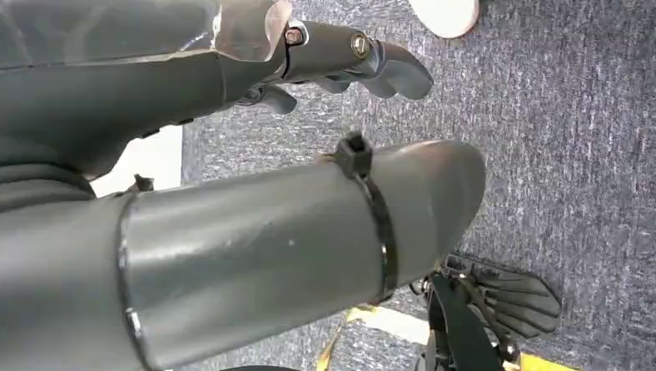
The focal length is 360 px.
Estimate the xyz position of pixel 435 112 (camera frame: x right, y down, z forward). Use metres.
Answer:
(0.185, -0.125, 0.602)

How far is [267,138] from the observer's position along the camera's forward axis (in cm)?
86.4

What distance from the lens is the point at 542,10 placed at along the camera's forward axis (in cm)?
49.5

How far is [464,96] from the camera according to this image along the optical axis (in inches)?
22.47

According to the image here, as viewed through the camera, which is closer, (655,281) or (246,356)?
(655,281)

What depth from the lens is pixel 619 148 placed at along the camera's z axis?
0.450 metres

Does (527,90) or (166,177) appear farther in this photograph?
(166,177)

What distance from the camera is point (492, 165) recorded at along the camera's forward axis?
0.549 m

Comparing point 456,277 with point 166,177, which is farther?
point 166,177

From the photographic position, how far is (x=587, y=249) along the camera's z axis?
477 millimetres

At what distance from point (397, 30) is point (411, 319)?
0.526 m

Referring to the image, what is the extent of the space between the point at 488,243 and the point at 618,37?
33.1 centimetres

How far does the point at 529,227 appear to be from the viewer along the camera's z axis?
52.0 centimetres

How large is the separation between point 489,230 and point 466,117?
184 millimetres

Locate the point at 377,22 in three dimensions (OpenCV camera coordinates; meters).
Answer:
(0.093, -0.307, 0.660)

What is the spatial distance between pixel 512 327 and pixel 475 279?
8.4 cm

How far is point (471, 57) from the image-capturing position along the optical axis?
560 millimetres

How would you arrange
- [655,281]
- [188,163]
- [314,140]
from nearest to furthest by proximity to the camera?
[655,281]
[314,140]
[188,163]

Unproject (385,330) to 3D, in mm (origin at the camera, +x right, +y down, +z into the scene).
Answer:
(111, 278, 681)

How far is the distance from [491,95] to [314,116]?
0.362 metres

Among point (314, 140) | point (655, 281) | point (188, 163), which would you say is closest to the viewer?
point (655, 281)

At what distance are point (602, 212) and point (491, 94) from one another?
0.227 m

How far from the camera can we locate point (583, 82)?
47.0cm
